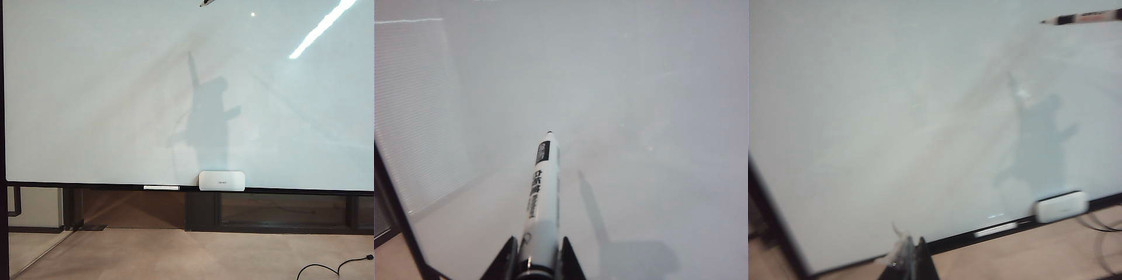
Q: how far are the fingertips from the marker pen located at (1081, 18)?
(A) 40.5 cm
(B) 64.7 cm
A
